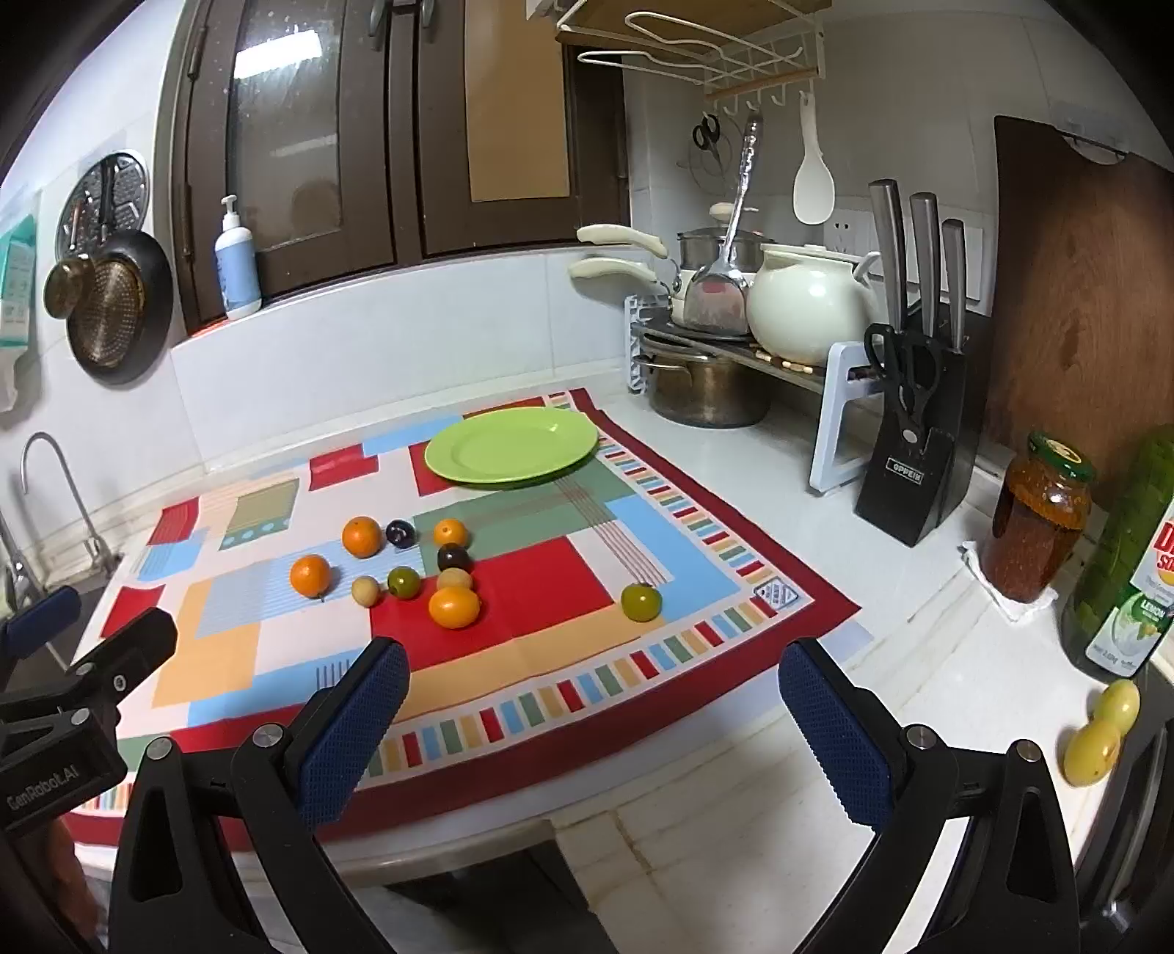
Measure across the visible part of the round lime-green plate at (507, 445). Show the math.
Physical size ≈ 22.0 cm
Edges: (425, 451), (597, 438)
Size in the image = √((597 − 425)² + (451 − 438)²) = 172 px
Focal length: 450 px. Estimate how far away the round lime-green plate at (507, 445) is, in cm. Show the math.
Depth = focal length × physical size ÷ size in the image = 450 × 22.0 ÷ 172 = 57.6 cm
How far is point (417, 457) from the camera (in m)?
0.574
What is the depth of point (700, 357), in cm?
55.5
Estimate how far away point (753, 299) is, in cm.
44.1
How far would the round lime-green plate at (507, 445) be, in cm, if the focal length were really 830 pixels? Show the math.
Depth = focal length × physical size ÷ size in the image = 830 × 22.0 ÷ 172 = 106.2 cm
